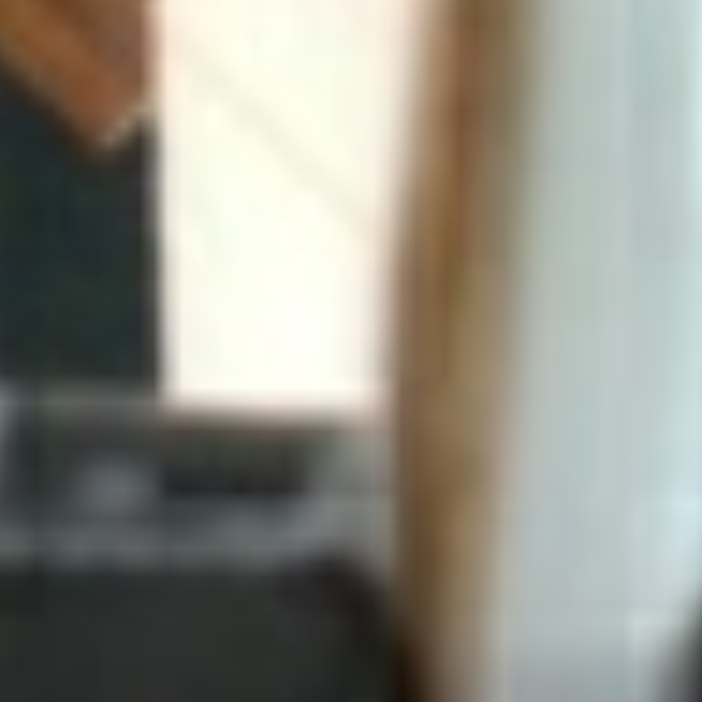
What's the camera depth reading for pixel column 21, row 255? Answer in mm.
=> 629 mm or so.
What's the camera depth reading for pixel column 109, row 182? Answer in mm.
=> 626 mm or so.
What's the camera depth reading for pixel column 95, row 343? Answer in mm.
=> 638 mm or so.
What's the camera depth reading for pixel column 7, row 299? Answer in mm.
=> 633 mm or so.
What's the camera depth reading for pixel column 138, row 314? Answer in mm.
=> 637 mm or so.
What's the camera depth reading for pixel column 95, row 241? Answer in mm.
=> 630 mm or so.
